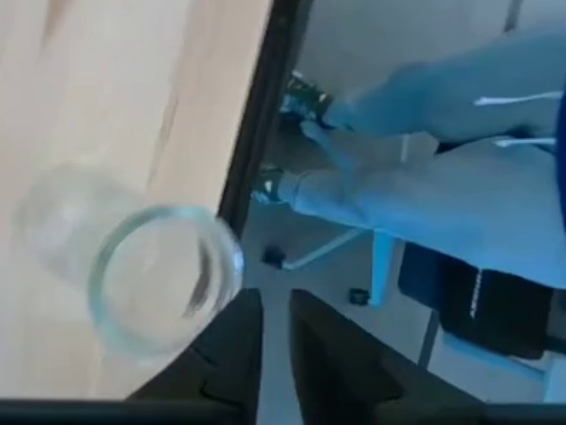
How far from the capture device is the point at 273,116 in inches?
12.26

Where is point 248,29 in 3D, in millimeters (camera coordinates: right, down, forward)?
(-22, -115, 294)

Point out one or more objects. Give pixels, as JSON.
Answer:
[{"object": "lone clear vase", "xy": [153, 271]}]

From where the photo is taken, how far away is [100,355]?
0.860ft

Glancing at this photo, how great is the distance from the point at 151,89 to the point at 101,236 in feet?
0.292

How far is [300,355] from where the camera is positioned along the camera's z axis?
9.0 centimetres

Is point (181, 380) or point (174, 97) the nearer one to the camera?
point (181, 380)

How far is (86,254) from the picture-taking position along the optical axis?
9.86 inches

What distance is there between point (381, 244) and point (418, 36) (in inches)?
26.51

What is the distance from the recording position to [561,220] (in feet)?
1.944

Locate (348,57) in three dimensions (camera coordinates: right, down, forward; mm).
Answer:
(185, -446, 1374)

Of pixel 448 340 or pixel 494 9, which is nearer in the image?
pixel 448 340

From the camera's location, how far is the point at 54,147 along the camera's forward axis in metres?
0.234

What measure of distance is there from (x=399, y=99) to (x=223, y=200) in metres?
0.739

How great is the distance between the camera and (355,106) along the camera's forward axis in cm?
114.8

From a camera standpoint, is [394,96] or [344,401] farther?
[394,96]

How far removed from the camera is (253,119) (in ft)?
0.996
